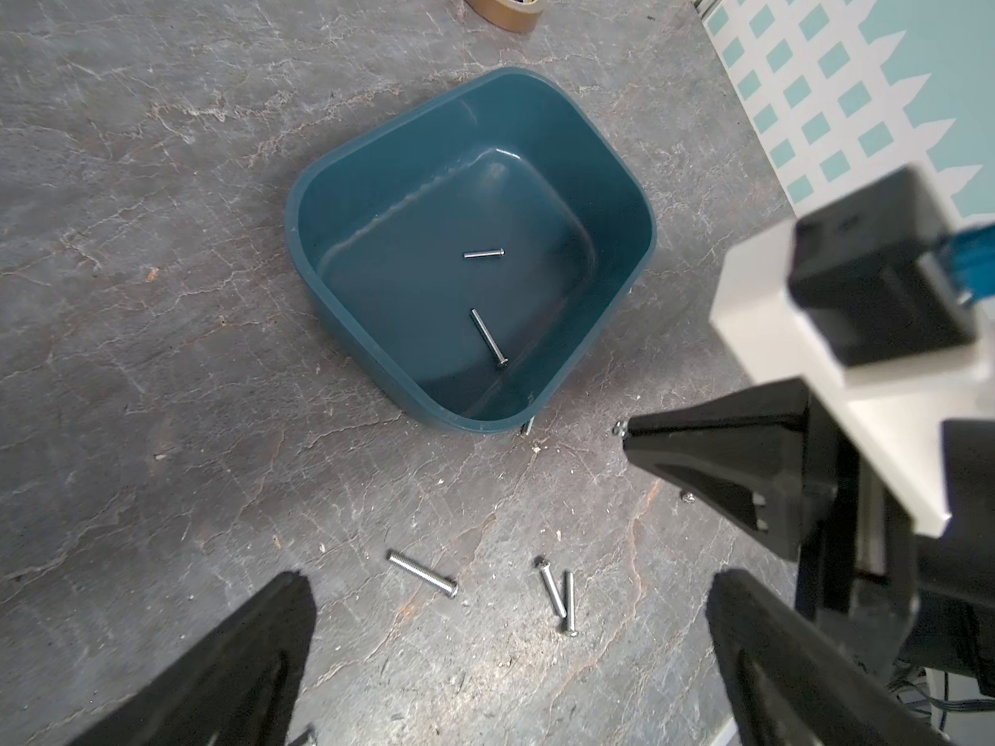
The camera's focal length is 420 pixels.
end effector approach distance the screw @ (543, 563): 11.6 centimeters.
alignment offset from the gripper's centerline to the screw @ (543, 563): Right by 2.4 centimeters / down by 13.5 centimeters.
